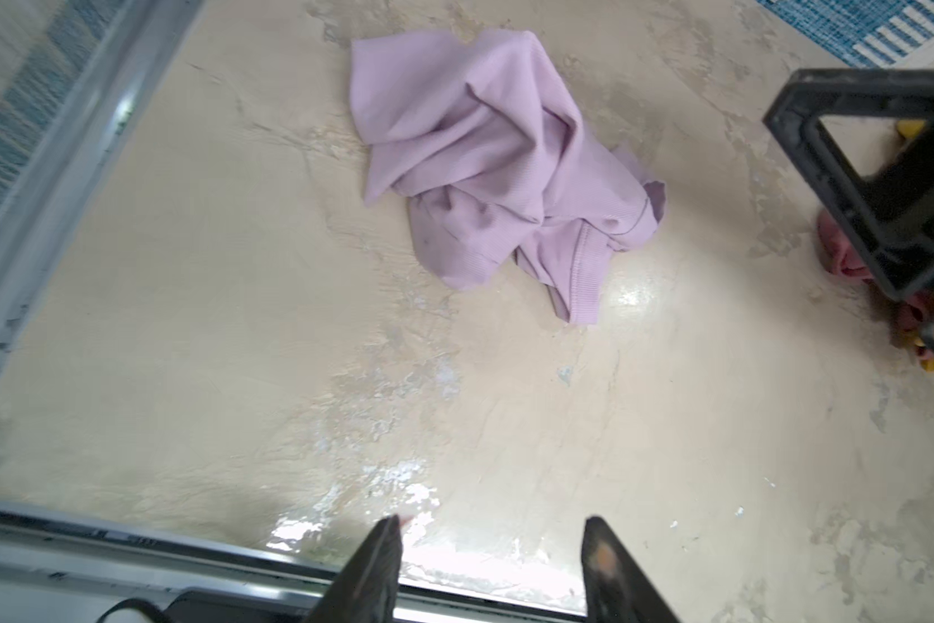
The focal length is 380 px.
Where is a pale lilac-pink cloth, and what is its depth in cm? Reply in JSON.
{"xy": [485, 157], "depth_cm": 26.2}
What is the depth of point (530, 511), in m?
0.32
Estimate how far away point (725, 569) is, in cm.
36.3
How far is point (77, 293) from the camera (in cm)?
25.1
